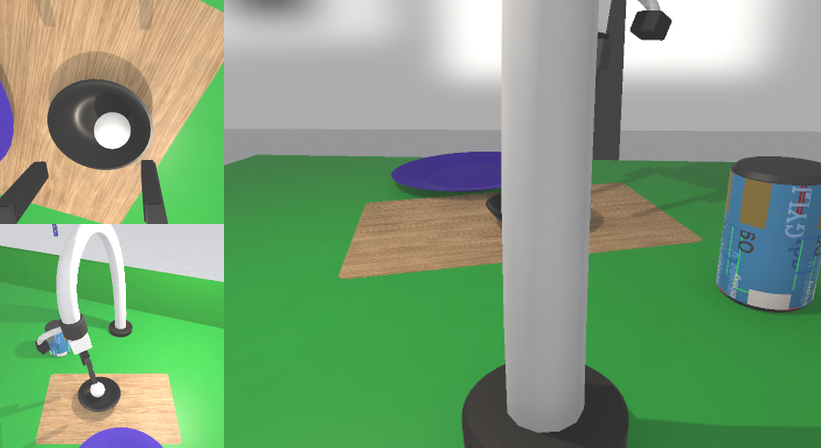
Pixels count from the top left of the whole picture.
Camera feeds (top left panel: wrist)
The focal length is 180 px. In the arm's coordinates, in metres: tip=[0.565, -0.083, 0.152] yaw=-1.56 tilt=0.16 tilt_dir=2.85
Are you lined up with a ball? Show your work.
Ball: pixel (112, 130)
Spot straight below the gripper: (109, 121)
Error right in the picture ≈ 0.004 m
Error up in the picture ≈ -0.007 m
Picture right, in the arm's axes = (cos(yaw), sin(yaw)) = (cos(-1.56), sin(-1.56)) = (0.011, -1.000)
Picture up, in the arm's axes = (-sin(yaw), cos(yaw)) = (1.000, 0.011)
Move = error right * picture right + error up * picture up = 0.004 * (0.011, -1.000) + (-0.007) * (1.000, 0.011) = (-0.007, -0.004) m
Target = tip + move = (0.565, -0.083) + (-0.007, -0.004) = (0.558, -0.087) m
Distance to move = sqrt((-0.007)^2 + (-0.004)^2) = 0.008 m
Lined up (within 0.02 m)? 0.008 < 0.02, so yes
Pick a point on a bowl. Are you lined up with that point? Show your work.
Bowl: pixel (83, 115)
Spot straight below the gripper: (109, 121)
Error right in the picture ≈ -0.040 m
Error up in the picture ≈ -0.011 m, ignoring height (the point only appears above the landing spot because of the viewpoint)
Picture right, in the arm's axes = (cos(yaw), sin(yaw)) = (cos(-1.56), sin(-1.56)) = (0.011, -1.000)
Picture up, in the arm's axes = (-sin(yaw), cos(yaw)) = (1.000, 0.011)
Move = error right * picture right + error up * picture up = -0.040 * (0.011, -1.000) + (-0.011) * (1.000, 0.011) = (-0.011, 0.040) m
Target = tip + move = (0.565, -0.083) + (-0.011, 0.040) = (0.554, -0.043) m
Distance to move = sqrt((-0.011)^2 + 0.040^2) = 0.041 m
Lined up (within 0.02 m)? 0.041 >= 0.02, so no
